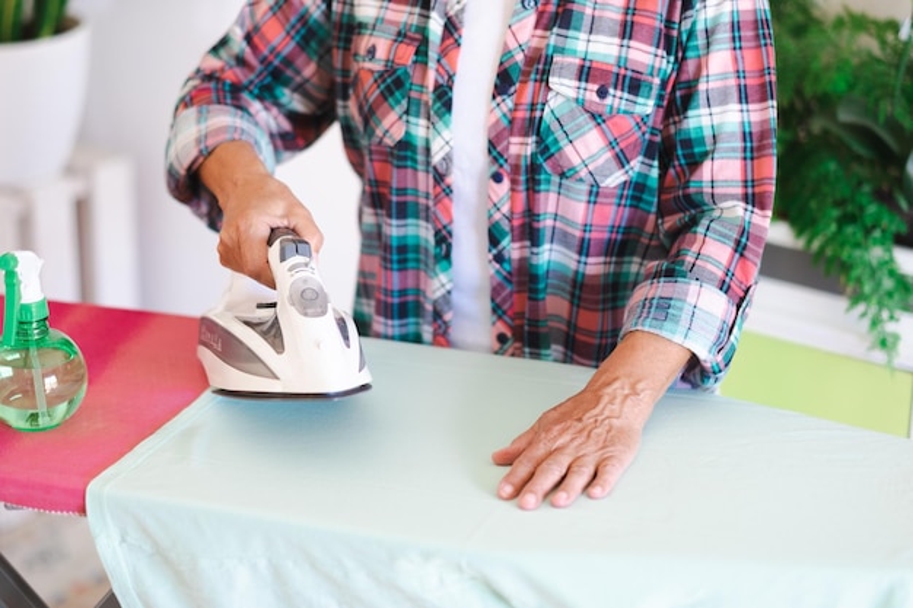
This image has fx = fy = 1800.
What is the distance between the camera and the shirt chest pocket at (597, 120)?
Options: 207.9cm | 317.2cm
207.9cm
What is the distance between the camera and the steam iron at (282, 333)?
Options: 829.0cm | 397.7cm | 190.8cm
190.8cm
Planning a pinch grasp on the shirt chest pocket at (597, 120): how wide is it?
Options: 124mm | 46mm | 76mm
124mm
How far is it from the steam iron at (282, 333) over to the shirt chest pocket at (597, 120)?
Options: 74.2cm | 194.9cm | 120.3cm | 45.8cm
45.8cm
